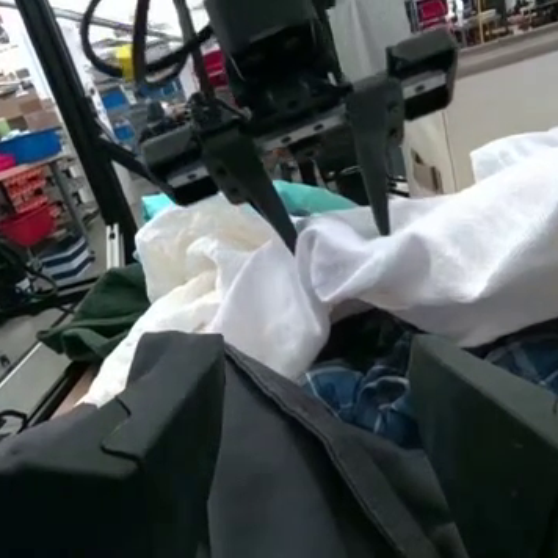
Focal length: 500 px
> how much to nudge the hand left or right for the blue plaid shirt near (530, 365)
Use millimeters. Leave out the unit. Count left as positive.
-112
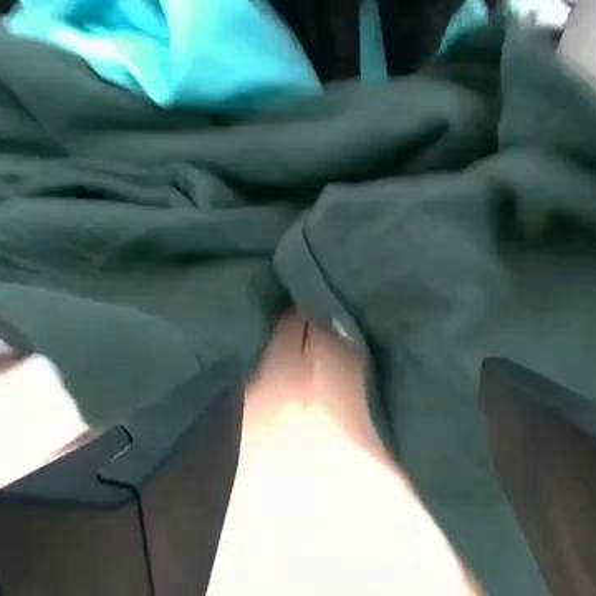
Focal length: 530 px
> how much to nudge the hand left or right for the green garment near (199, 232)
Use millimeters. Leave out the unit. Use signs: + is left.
+61
